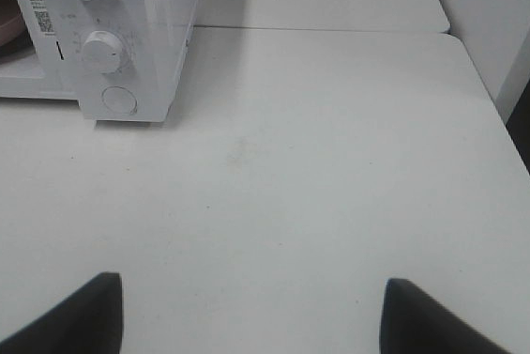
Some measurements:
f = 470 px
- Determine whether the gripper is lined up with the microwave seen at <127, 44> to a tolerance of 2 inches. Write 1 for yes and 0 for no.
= 0
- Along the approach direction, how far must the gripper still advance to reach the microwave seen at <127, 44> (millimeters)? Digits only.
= 377
